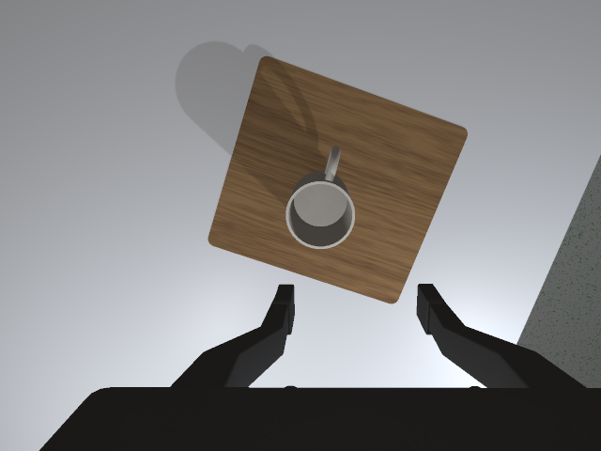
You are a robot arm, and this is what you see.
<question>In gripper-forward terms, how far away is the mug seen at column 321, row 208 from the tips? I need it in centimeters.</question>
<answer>38.5 cm from the fingertips.</answer>
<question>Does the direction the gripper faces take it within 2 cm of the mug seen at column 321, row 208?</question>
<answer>Nope.</answer>
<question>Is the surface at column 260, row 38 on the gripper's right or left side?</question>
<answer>Going by the photo, left.</answer>
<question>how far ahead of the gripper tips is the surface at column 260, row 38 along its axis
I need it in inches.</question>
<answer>Something like 15.2 in.</answer>
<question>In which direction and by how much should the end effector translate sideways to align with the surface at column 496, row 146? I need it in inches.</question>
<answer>8.0 in right.</answer>
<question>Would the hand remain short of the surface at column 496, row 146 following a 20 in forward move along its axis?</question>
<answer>Nope.</answer>
